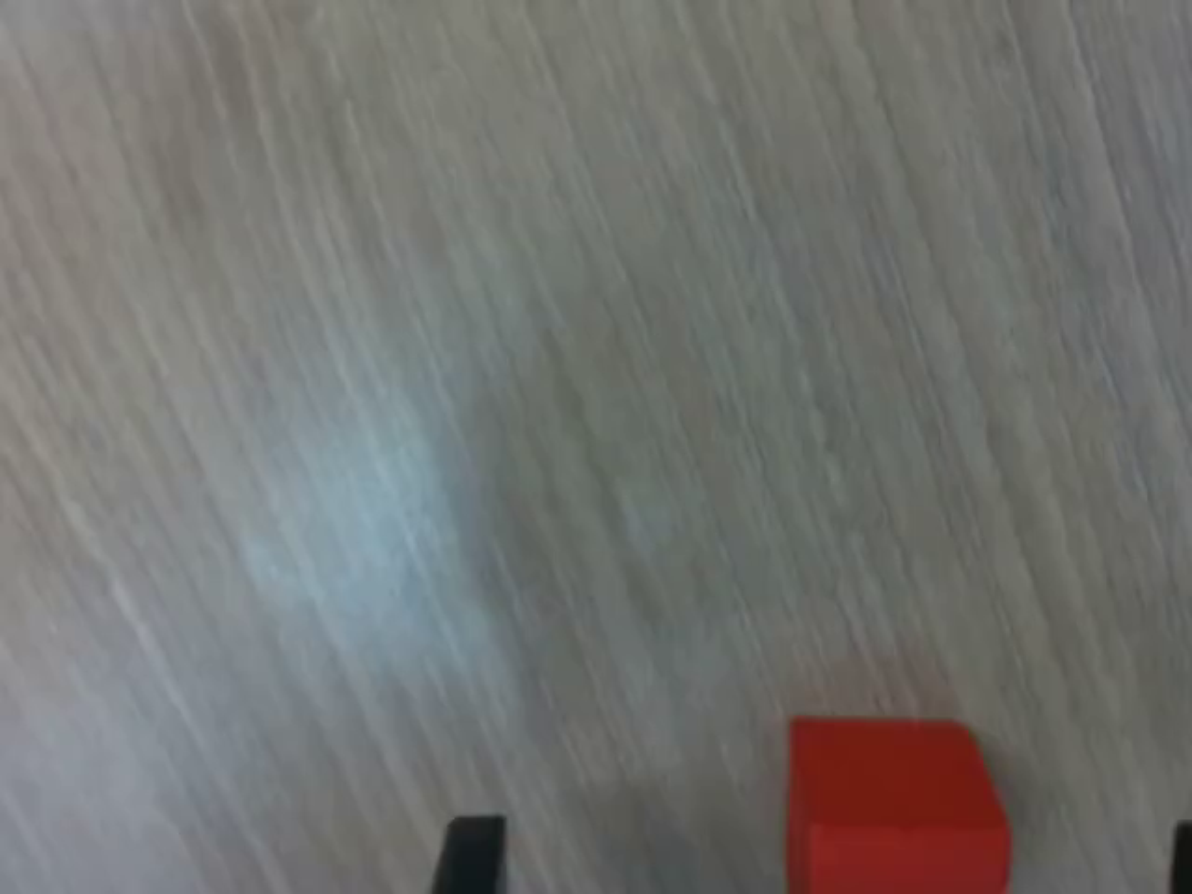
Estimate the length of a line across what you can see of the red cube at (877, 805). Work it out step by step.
Physical span ~ 2.7 cm
Edge pixels: (790, 805), (1001, 805)
Span in the image = 1001 - 790 = 211 px
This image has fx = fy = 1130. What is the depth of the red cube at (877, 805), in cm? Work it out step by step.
Distance = focal length * physical span / span in the image = 1130 * 2.7 / 211 = 14.5 cm
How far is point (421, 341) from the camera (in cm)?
15.5
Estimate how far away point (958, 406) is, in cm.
15.3
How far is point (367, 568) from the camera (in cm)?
16.6
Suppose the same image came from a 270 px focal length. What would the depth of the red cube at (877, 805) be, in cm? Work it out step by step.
Distance = focal length * physical span / span in the image = 270 * 2.7 / 211 = 3.5 cm
